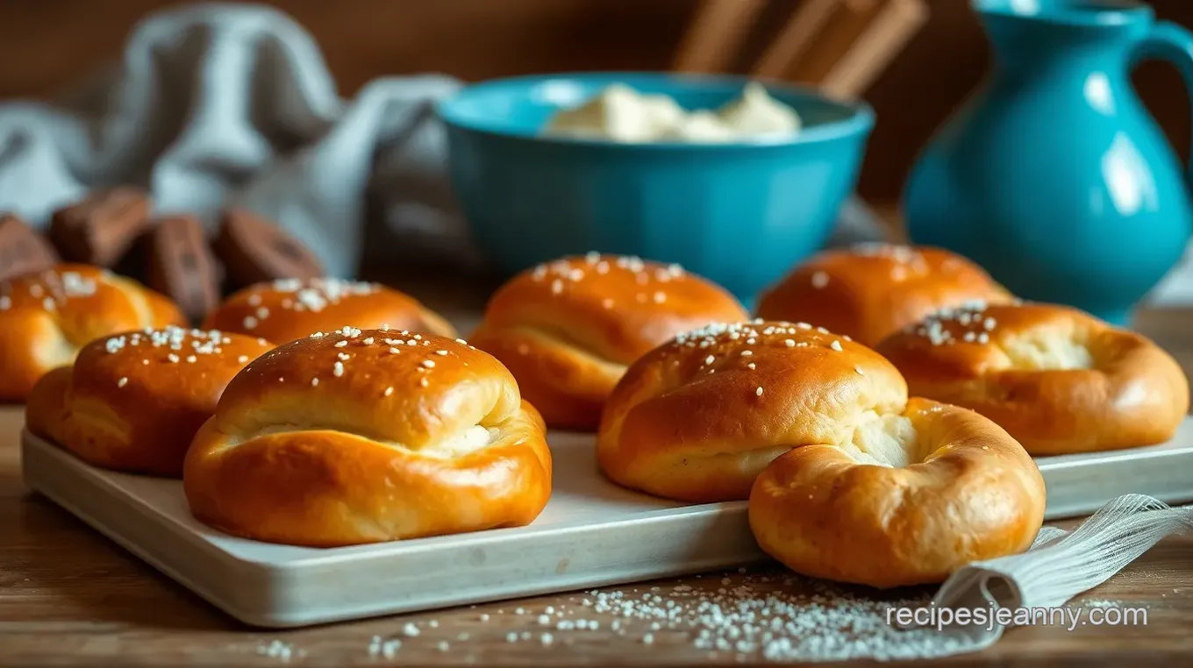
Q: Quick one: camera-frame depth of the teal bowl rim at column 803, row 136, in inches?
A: 35.4in.
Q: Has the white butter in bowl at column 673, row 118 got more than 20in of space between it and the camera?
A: Yes.
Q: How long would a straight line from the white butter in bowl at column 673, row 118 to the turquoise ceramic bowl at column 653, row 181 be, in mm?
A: 40mm.
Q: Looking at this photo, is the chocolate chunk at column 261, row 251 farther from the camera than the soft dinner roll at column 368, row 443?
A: Yes.
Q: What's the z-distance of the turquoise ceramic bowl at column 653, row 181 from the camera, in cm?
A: 89.2cm.
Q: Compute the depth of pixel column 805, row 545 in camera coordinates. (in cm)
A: 64.0cm.
